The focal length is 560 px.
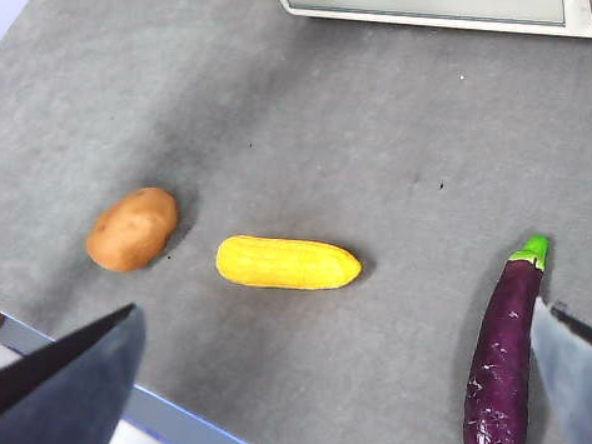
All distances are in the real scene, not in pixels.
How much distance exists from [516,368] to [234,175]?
337 millimetres

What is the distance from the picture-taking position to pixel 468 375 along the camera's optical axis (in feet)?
1.33

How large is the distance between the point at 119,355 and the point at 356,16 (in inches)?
20.08

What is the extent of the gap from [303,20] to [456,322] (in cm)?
38.9

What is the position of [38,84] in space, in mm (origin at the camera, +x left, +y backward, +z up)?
(351, -807, 189)

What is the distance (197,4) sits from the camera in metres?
0.73

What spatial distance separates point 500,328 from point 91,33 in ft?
2.26

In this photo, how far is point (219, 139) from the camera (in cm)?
61.6

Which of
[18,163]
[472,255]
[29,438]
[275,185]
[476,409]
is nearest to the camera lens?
[29,438]

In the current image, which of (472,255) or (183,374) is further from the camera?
(183,374)

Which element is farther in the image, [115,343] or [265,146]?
[265,146]

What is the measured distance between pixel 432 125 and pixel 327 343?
216 millimetres

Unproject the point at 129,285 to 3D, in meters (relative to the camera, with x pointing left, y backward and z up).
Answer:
(0.165, -0.583, -0.063)

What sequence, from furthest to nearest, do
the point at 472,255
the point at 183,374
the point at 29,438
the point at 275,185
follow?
1. the point at 275,185
2. the point at 183,374
3. the point at 472,255
4. the point at 29,438

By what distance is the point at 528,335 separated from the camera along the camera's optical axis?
37.1 centimetres

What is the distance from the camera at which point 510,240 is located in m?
0.43

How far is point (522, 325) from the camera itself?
0.37 m

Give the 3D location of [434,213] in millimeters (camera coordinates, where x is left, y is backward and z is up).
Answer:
(-117, -468, 7)

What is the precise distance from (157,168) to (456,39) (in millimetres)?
345

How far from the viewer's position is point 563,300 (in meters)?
0.40

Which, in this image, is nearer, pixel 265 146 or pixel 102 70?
pixel 265 146

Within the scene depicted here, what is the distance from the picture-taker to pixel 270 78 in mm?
621

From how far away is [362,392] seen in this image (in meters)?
0.44
